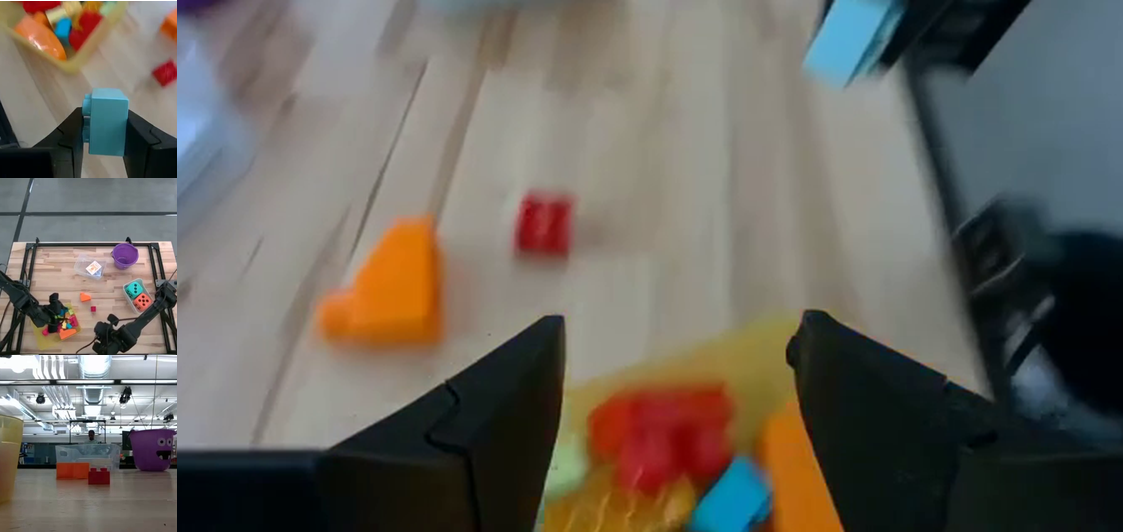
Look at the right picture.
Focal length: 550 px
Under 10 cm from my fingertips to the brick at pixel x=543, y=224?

no

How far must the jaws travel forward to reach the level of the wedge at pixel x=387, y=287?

approximately 15 cm

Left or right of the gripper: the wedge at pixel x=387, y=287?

left

